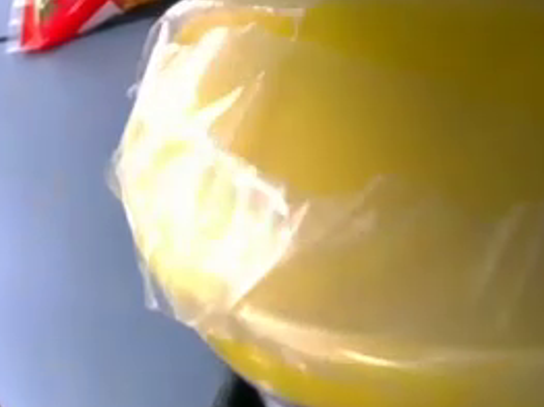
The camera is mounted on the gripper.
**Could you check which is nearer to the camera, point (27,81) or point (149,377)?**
point (149,377)

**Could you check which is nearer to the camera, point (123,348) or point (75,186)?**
point (123,348)

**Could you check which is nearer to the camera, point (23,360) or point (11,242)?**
point (23,360)

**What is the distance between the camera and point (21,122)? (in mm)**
417 mm

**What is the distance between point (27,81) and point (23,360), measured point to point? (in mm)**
212 mm

